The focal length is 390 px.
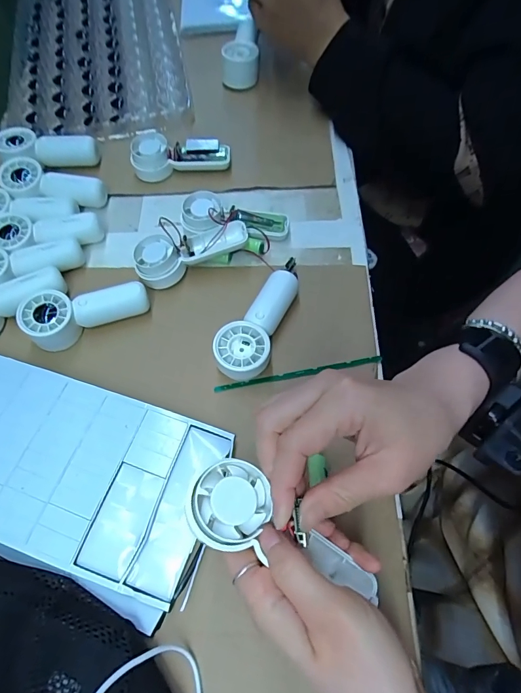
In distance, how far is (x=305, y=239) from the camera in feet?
1.362

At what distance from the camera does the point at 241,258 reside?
0.396 metres

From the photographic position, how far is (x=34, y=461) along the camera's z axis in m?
0.276

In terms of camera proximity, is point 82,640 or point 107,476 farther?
point 107,476

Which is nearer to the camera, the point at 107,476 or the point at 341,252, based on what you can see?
the point at 107,476

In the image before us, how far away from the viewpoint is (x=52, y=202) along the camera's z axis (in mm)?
405

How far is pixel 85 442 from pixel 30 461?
4.4 cm

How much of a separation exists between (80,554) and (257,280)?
28.7 centimetres

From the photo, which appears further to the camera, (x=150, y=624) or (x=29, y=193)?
(x=29, y=193)

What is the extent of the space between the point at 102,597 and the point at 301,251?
348 mm

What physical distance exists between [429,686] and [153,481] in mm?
328

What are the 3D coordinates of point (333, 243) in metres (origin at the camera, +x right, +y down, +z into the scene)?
(0.072, -0.104, 0.414)

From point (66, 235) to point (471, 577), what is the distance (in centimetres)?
48.1

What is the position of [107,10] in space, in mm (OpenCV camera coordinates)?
(-232, -496, 606)

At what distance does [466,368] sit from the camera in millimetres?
247

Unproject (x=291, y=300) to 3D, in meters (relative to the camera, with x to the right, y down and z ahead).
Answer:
(0.025, -0.039, 0.354)

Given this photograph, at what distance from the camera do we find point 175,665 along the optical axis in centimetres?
22.5

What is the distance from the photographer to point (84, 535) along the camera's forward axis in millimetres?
252

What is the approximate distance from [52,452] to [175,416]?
98mm

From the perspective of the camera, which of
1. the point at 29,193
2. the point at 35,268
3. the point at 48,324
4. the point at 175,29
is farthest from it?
the point at 175,29

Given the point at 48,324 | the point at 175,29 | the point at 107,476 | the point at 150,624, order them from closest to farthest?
the point at 150,624 < the point at 107,476 < the point at 48,324 < the point at 175,29

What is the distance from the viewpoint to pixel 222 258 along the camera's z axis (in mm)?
393

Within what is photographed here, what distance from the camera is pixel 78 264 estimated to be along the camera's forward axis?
390mm
